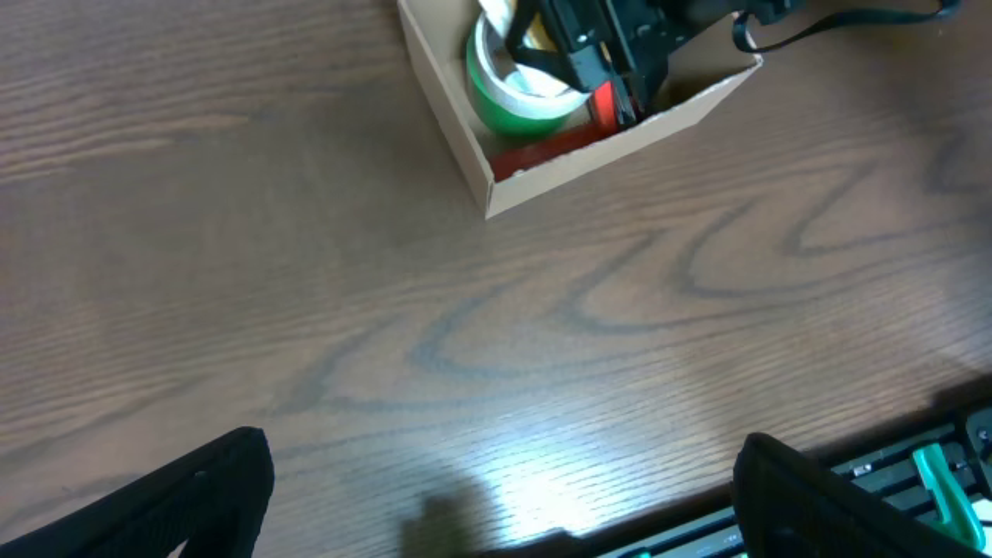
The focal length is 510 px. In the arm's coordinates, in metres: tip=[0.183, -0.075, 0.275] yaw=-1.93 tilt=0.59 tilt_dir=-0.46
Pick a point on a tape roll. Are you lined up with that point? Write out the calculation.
Tape roll: pixel (518, 113)
Spot straight below the gripper: (471, 374)
Error right in the image ≈ 0.028 m
Error up in the image ≈ 0.177 m
Image right, in the arm's axes = (cos(yaw), sin(yaw)) = (cos(-1.93), sin(-1.93)) = (-0.352, -0.936)
Image up, in the arm's axes = (-sin(yaw), cos(yaw)) = (0.936, -0.352)
Move = error right * image right + error up * image up = 0.028 * (-0.352, -0.936) + 0.177 * (0.936, -0.352) = (0.156, -0.089) m
Goal = tip + move = (0.183, -0.075) + (0.156, -0.089) = (0.339, -0.164) m
Length of the move = sqrt(0.156^2 + (-0.089)^2) = 0.180 m
Lined up (within 0.02 m)? 0.180 >= 0.02, so no
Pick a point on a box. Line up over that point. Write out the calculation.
Box: pixel (710, 67)
Spot straight below the gripper: (471, 374)
Error right in the image ≈ 0.166 m
Error up in the image ≈ 0.218 m
Image right, in the arm's axes = (cos(yaw), sin(yaw)) = (cos(-1.93), sin(-1.93)) = (-0.352, -0.936)
Image up, in the arm's axes = (-sin(yaw), cos(yaw)) = (0.936, -0.352)
Move = error right * image right + error up * image up = 0.166 * (-0.352, -0.936) + 0.218 * (0.936, -0.352) = (0.146, -0.232) m
Goal = tip + move = (0.183, -0.075) + (0.146, -0.232) = (0.329, -0.307) m
Length of the move = sqrt(0.146^2 + (-0.232)^2) = 0.274 m
Lined up before moving (within 0.02 m)? 0.274 >= 0.02, so no
